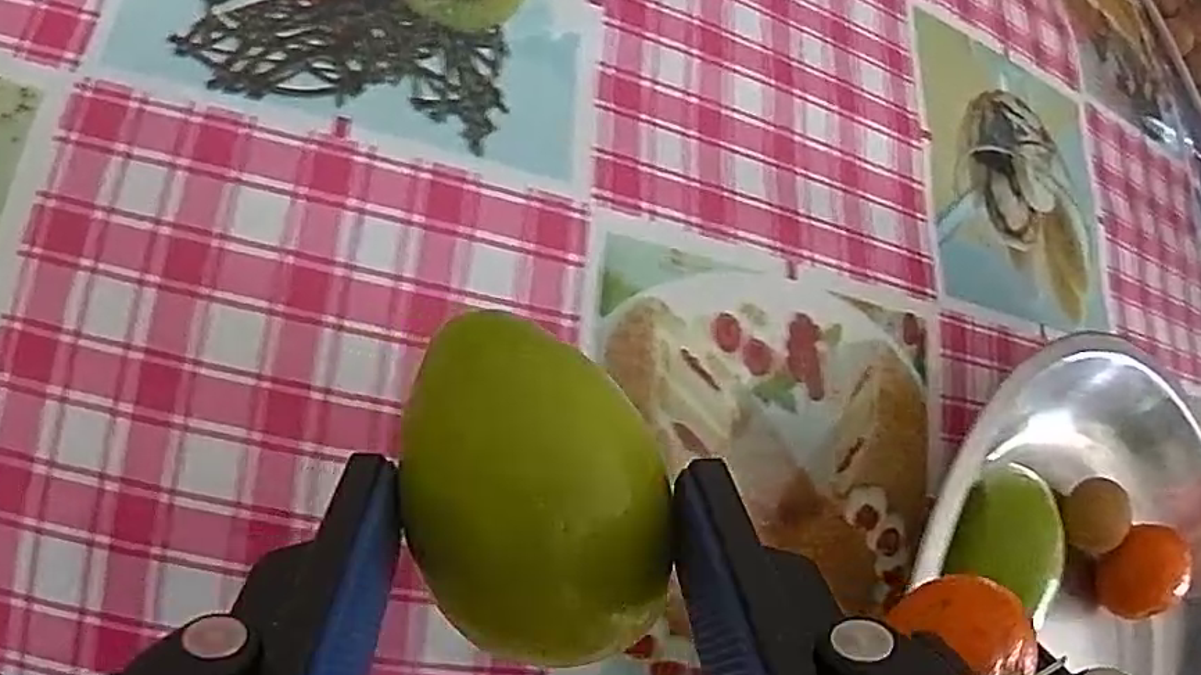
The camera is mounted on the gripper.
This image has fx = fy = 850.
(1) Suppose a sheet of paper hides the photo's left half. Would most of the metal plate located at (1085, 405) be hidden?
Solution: No.
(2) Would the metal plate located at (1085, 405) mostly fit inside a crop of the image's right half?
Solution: Yes.
